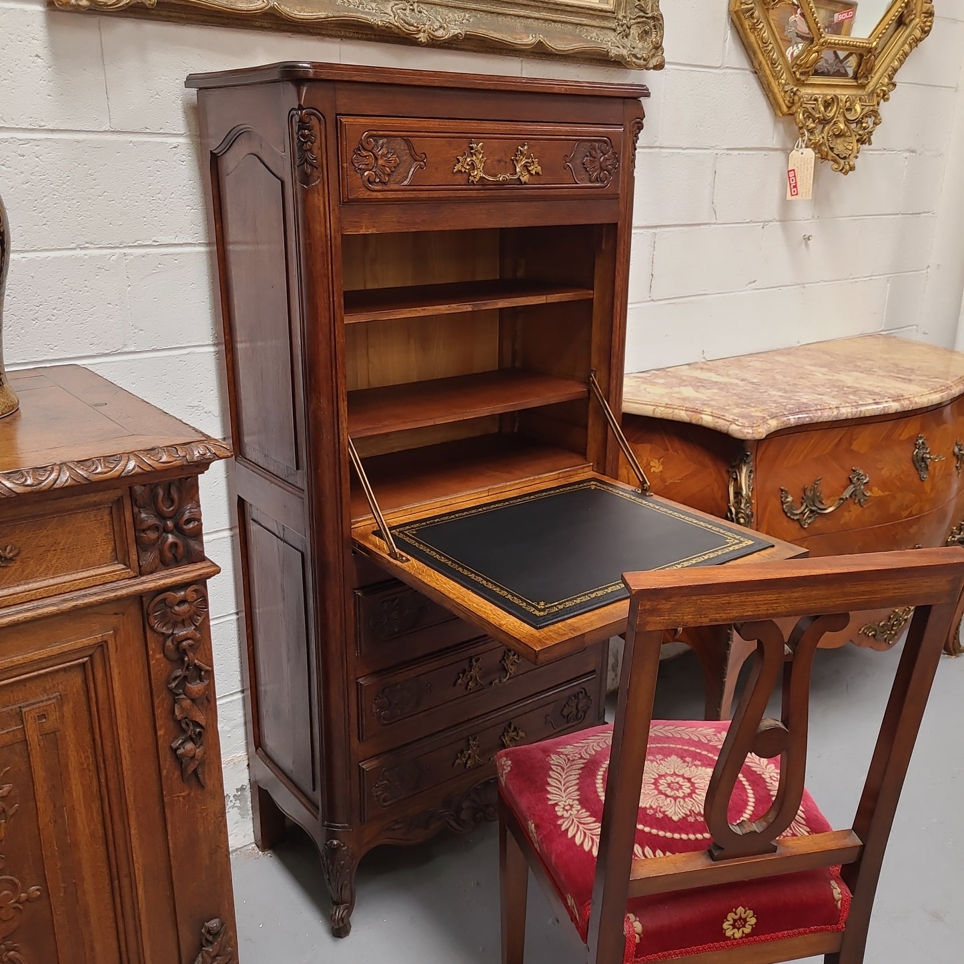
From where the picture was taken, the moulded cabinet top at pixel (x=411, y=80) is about 216 cm away.
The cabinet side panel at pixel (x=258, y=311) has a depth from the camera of 234 cm.
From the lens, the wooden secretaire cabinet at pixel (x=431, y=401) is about 255 cm away.
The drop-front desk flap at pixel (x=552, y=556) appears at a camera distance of 224 cm.
